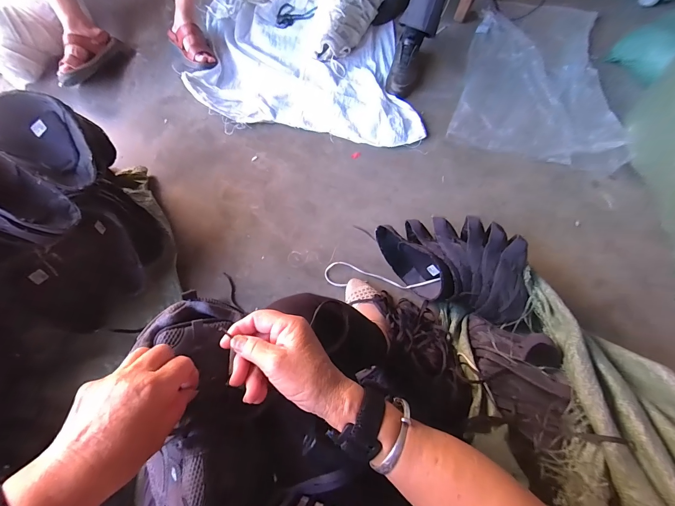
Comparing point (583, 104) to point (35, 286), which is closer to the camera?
point (35, 286)

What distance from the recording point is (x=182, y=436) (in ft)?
0.99

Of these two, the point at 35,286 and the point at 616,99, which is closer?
the point at 35,286

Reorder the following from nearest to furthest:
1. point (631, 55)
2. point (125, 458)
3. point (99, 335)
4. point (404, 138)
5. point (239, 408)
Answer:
point (125, 458) < point (239, 408) < point (99, 335) < point (404, 138) < point (631, 55)

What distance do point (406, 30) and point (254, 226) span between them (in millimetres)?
857

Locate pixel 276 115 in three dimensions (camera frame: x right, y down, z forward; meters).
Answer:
(-0.209, -0.469, 1.039)

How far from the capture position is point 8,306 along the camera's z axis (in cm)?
67.1

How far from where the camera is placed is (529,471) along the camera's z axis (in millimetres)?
543

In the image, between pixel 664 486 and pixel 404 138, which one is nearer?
pixel 664 486

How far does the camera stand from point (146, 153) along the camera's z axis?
0.98m

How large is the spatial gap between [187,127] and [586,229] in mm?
1314

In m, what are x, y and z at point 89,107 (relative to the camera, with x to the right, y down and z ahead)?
(-0.872, -0.511, 1.070)

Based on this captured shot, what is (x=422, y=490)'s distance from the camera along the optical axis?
0.848ft

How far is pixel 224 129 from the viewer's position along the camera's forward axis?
1.02 m

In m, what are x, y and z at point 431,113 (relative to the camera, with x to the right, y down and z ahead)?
(0.336, -0.499, 1.089)

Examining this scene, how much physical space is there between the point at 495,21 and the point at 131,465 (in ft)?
5.81

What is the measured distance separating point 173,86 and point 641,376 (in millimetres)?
1511

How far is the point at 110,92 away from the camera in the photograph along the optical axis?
3.594 ft

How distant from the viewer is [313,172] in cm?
95.1

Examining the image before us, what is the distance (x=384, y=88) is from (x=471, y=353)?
3.109 ft

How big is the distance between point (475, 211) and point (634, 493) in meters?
0.67

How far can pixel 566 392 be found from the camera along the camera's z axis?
58.1 cm

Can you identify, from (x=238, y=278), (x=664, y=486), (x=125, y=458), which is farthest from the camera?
(x=238, y=278)
